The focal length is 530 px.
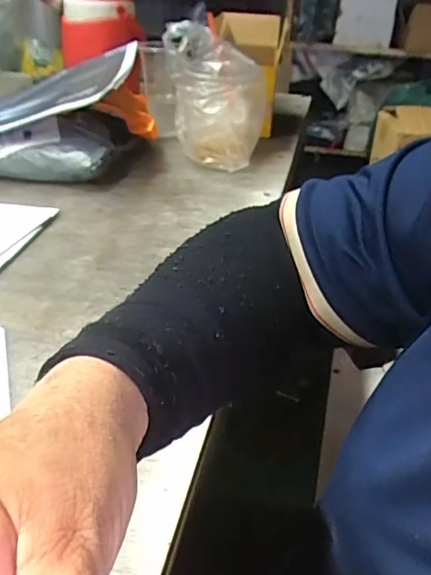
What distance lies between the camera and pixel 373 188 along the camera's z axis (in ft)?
0.945

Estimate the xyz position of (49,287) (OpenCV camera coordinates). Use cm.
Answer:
(-15.9, 0.0, 50.7)

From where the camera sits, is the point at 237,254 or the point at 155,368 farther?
the point at 237,254

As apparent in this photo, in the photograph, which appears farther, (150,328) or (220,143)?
(220,143)

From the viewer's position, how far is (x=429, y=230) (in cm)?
25.3

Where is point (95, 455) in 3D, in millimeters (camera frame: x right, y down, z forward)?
(-36, 50, 157)

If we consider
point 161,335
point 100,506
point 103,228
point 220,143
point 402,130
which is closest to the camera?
point 100,506

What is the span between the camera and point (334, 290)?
30.1 cm

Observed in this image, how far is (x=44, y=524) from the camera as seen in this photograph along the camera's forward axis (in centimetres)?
13.7

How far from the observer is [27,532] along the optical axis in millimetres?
135

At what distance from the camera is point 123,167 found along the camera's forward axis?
784 mm

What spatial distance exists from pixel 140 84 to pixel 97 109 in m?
0.234

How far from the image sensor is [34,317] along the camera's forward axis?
467 mm

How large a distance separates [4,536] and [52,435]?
1.16 inches

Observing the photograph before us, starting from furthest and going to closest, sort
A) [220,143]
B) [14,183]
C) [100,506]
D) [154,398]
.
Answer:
1. [220,143]
2. [14,183]
3. [154,398]
4. [100,506]

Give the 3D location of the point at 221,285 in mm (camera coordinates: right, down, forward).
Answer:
(3, -1, 274)

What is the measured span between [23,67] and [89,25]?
1.827 ft

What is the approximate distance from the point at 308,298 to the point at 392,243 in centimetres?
6.2

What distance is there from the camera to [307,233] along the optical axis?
30.7cm

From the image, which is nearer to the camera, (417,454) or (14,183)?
(417,454)

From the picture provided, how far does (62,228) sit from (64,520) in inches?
20.39

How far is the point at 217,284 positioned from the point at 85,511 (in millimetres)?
149

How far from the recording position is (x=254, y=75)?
763mm
